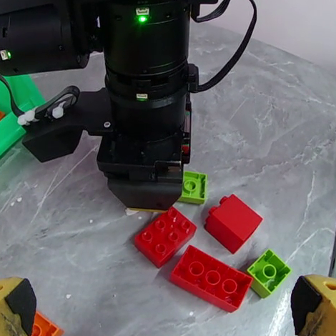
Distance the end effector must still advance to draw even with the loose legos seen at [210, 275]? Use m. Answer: 0.10 m
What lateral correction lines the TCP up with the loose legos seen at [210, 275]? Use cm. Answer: Right: 4 cm
